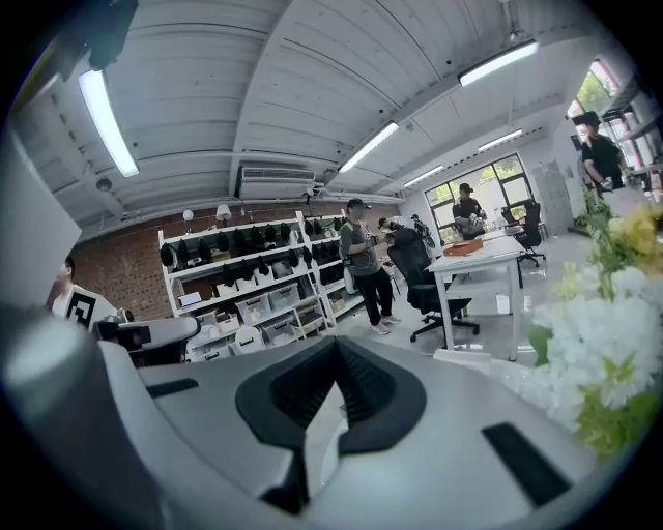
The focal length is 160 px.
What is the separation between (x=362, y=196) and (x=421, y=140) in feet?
6.598

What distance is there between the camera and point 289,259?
2.259 meters

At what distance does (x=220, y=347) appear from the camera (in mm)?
1447

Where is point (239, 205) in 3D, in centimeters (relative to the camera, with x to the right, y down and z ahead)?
(-177.5, -99.8, 251.7)

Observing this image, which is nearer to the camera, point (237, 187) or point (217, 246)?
point (217, 246)

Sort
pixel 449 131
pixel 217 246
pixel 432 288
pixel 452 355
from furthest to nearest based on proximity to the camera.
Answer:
1. pixel 449 131
2. pixel 217 246
3. pixel 432 288
4. pixel 452 355

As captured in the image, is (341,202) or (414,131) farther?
(341,202)

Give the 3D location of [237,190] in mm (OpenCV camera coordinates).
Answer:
(-1784, -1245, 2414)

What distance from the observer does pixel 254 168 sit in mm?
1942

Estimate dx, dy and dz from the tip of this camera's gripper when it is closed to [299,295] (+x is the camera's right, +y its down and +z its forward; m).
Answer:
(-0.562, 0.511, 2.261)

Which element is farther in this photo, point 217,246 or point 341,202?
point 341,202

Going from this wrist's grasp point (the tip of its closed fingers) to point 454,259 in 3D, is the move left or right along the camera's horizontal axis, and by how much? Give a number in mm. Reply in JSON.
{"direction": "right", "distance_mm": 906}

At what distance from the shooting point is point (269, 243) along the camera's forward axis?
2.248 m

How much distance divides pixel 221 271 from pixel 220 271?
0.058 ft

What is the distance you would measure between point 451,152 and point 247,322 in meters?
5.270

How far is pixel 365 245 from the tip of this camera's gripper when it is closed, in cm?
159.9

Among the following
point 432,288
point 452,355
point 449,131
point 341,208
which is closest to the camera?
point 452,355

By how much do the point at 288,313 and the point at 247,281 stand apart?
2.437 ft

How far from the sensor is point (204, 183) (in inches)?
78.90

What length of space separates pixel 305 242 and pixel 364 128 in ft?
6.898

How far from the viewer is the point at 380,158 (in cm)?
305.7

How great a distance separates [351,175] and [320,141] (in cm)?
154.6

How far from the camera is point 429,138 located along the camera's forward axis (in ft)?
8.103

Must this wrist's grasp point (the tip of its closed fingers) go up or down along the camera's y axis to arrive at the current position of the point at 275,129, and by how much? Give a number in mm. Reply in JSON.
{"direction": "up", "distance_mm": 1765}

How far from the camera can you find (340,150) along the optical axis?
8.199 feet

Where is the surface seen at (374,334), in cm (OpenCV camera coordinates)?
(48.6, 95.9, 183.5)

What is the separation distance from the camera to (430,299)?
1.183m
